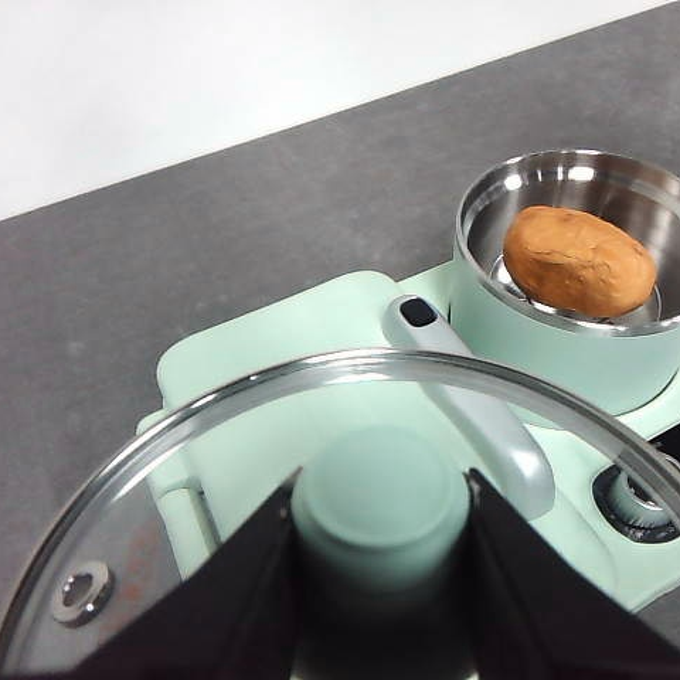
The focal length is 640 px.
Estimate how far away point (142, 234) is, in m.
0.601
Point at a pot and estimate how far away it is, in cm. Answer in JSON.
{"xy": [618, 361], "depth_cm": 34.7}
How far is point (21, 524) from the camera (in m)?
0.417
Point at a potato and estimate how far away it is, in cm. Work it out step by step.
Pixel: (571, 261)
Edge pixels: (505, 242), (654, 281)
Size in the image = sqrt((654 - 505)**2 + (281 - 242)**2) = 154 px
Real size ~ 9.0 cm
Distance from the camera = focal length * real size / size in the image = 640 * 9.0 / 154 = 37.4 cm
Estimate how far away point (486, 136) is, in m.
0.692
